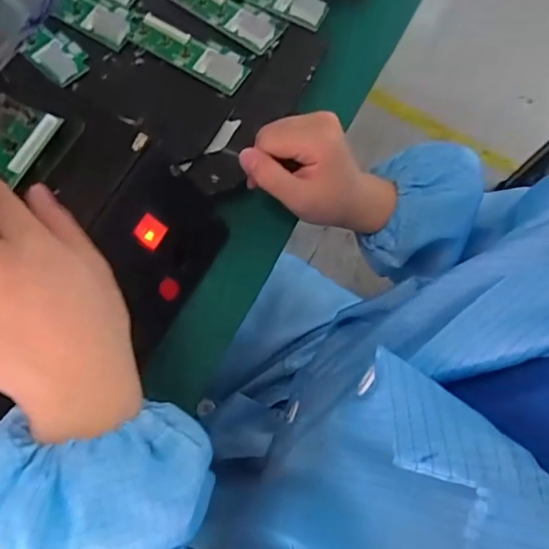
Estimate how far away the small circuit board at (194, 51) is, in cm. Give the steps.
Endpoints: (131, 22), (244, 81)
Actual span ≈ 10.4 cm
Apparent span = √((244 - 131)² + (81 - 22)²) = 127 px
Focal length ≈ 520 px
Depth = focal length × actual span / apparent span = 520 × 10.4 / 127 = 42.6 cm
